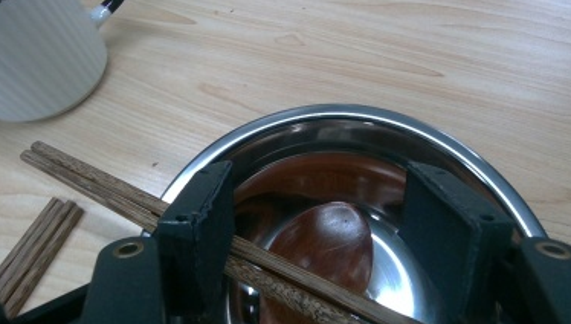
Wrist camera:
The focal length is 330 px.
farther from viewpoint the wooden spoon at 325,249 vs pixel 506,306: The wooden spoon at 325,249.
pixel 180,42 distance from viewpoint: 23.6 cm.
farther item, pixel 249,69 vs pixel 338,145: Pixel 249,69.
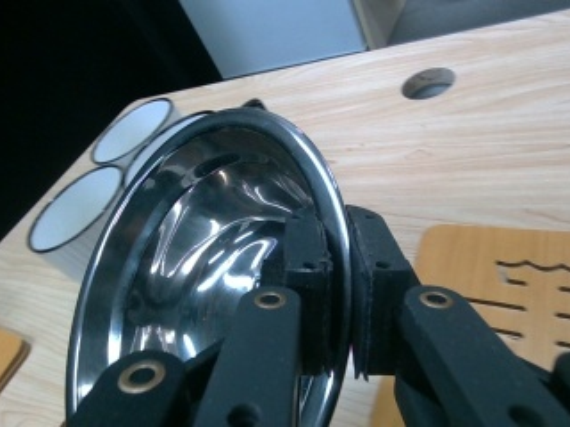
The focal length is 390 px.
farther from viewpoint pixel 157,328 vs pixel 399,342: Pixel 157,328.
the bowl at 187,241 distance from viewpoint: 19.1 cm.
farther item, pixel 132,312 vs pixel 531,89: Pixel 531,89.
